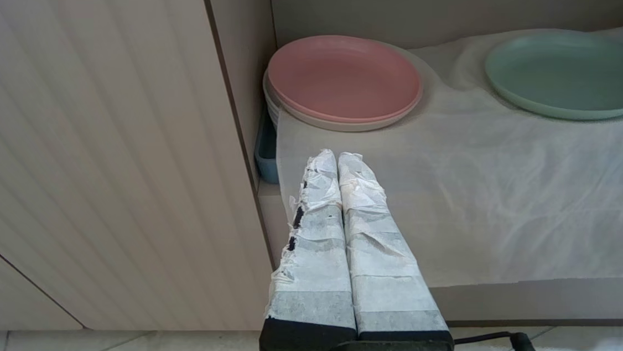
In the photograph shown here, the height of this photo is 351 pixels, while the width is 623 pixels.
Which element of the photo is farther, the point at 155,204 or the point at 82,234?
the point at 82,234

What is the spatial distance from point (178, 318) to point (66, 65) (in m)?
0.468

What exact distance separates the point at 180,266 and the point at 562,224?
50.4cm

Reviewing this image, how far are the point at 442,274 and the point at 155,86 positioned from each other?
0.431m

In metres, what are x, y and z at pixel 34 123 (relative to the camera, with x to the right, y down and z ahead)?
(-0.261, -0.049, 0.335)

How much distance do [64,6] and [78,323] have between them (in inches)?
23.44

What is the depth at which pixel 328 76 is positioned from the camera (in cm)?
49.3

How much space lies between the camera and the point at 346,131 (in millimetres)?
414

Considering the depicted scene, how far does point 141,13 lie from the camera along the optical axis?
0.266m

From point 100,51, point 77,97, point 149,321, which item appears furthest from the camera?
point 149,321

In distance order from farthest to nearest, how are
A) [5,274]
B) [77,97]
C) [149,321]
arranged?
[149,321]
[5,274]
[77,97]

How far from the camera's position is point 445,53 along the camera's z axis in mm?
579

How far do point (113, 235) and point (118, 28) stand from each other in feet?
0.918

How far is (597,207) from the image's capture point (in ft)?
1.416

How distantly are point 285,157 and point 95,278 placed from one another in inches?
14.16

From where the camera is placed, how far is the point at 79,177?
15.10 inches

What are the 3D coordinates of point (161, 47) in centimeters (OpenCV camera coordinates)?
(-11.8, -10.1, 28.4)

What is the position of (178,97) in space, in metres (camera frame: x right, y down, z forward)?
(-0.116, -0.068, 0.315)

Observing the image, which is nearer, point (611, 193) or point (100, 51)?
point (100, 51)

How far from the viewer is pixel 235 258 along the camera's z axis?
0.487m

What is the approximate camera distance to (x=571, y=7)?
0.612 m

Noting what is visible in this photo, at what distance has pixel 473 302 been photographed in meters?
0.611

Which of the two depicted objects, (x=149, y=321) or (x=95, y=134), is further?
(x=149, y=321)
